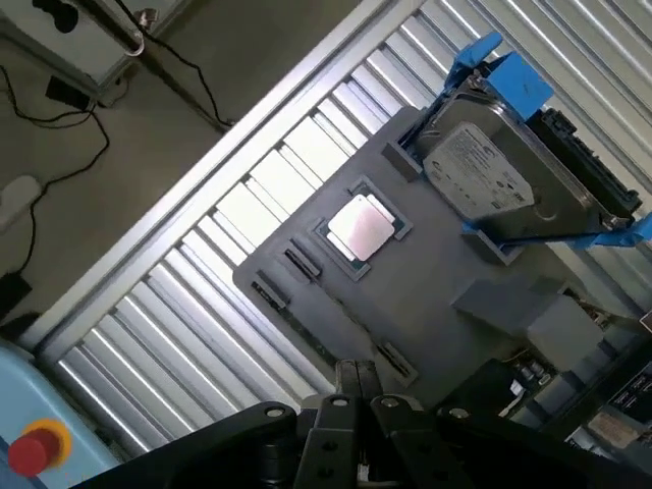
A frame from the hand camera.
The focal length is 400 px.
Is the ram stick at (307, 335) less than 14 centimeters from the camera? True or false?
False.

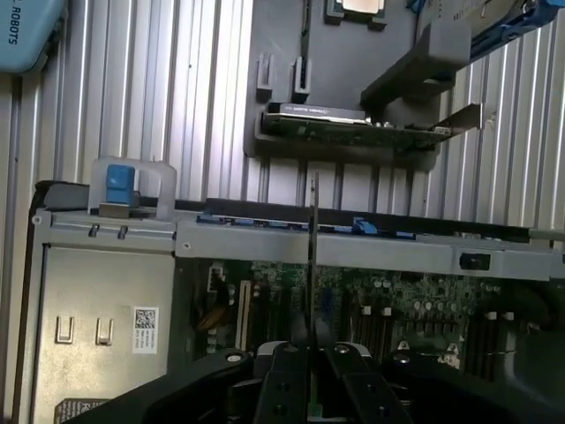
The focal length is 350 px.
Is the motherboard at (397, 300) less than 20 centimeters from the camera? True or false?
False.

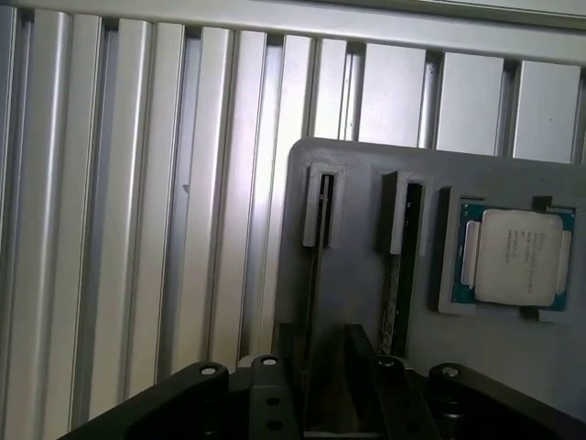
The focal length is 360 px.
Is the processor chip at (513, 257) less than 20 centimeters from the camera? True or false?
True.

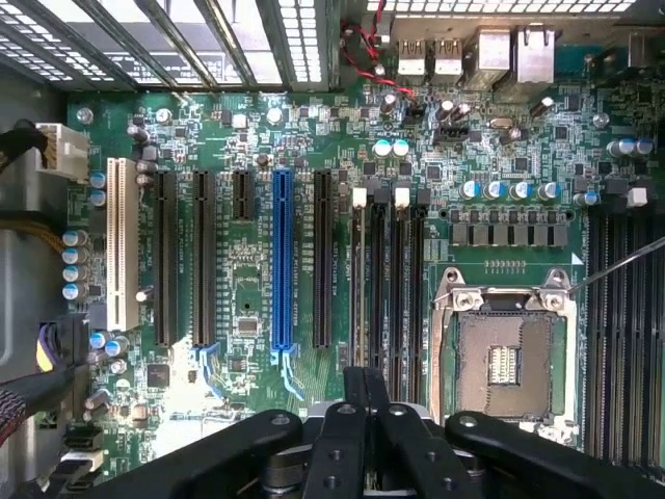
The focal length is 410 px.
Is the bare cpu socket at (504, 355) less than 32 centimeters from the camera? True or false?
True.

